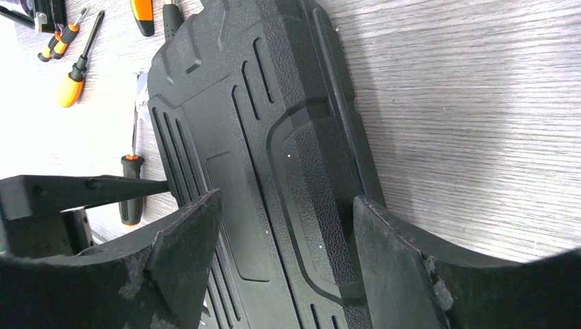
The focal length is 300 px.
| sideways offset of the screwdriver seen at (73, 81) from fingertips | left 31.0 centimetres |
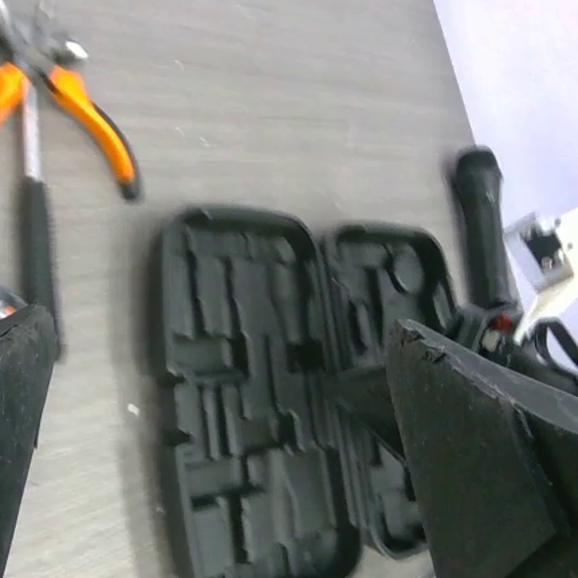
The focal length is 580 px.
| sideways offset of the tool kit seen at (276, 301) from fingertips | right 3.6 centimetres |
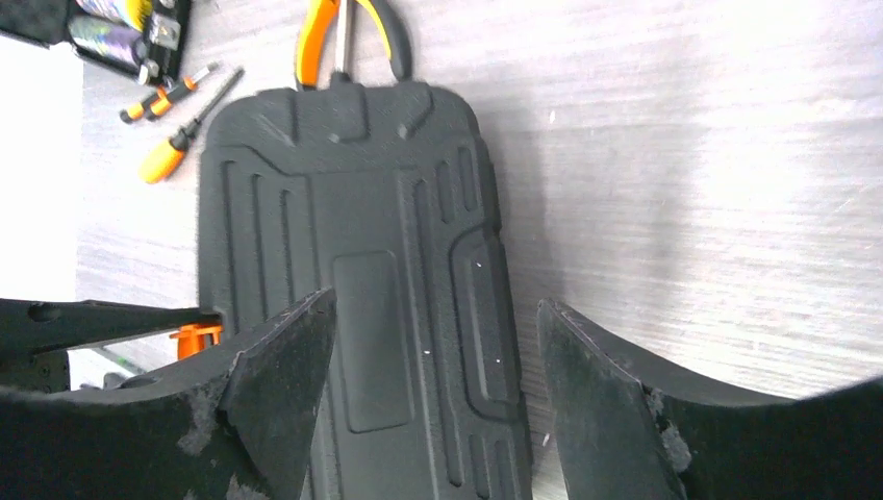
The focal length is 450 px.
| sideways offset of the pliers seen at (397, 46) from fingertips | left 3.1 centimetres |
